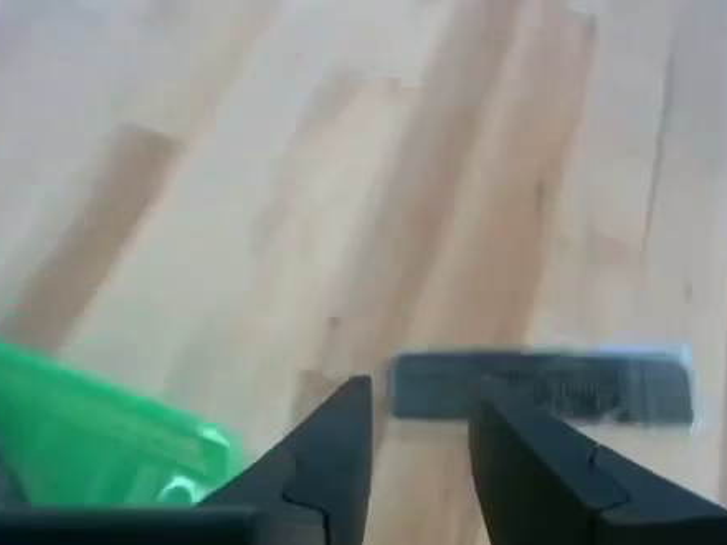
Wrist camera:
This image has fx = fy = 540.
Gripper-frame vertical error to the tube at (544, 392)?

5.8 cm down

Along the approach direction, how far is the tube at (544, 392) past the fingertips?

10.4 cm

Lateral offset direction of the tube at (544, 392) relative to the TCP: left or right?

right

